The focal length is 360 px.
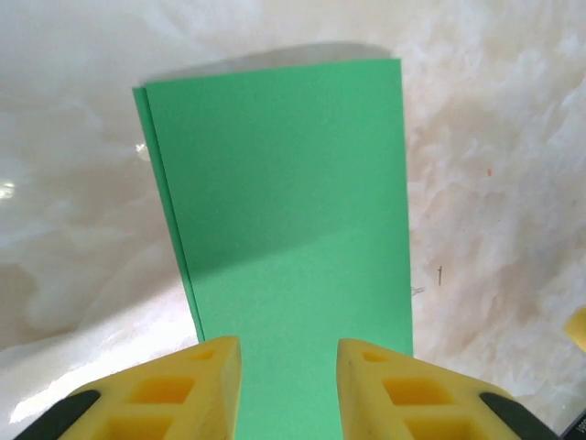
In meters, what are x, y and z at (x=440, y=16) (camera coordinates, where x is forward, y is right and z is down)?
(0.145, 0.063, -0.084)

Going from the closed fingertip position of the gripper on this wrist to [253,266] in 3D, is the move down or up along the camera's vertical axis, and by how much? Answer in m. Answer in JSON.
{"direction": "up", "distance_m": 0.020}

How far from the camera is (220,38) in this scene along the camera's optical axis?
10.5 centimetres

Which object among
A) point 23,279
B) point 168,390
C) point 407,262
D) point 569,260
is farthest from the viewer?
point 569,260

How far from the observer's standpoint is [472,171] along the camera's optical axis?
0.17 metres

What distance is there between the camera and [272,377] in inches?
5.21

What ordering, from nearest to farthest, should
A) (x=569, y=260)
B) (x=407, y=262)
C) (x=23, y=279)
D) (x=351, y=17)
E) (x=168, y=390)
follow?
(x=168, y=390) → (x=23, y=279) → (x=351, y=17) → (x=407, y=262) → (x=569, y=260)

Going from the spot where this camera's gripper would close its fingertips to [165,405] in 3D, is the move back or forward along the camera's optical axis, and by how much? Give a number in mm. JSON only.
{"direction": "back", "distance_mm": 35}

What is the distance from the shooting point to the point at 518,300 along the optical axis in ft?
0.73

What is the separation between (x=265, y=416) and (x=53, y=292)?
8.6cm

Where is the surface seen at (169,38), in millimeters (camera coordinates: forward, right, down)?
(98, -32, -51)

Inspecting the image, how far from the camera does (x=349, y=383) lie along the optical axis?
7.8cm

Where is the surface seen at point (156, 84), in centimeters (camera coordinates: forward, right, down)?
(9.7, -3.5, -3.7)

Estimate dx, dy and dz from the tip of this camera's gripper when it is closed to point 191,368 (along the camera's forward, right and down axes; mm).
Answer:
(-22, -20, -5)

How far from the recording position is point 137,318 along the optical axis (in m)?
0.11

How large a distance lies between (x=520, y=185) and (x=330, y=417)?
0.521 ft

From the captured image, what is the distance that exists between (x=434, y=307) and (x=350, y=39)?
132mm

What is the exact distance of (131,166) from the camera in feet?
0.33

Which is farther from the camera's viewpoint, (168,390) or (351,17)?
(351,17)

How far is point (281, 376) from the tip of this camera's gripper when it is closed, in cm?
4.6

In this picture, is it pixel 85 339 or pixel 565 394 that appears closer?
pixel 85 339

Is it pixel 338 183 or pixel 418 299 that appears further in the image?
pixel 418 299

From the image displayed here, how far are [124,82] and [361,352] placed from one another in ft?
0.30

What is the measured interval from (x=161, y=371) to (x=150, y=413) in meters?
0.01

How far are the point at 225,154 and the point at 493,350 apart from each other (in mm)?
208

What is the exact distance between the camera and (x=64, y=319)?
0.326 ft

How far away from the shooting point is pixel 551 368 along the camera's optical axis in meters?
0.27
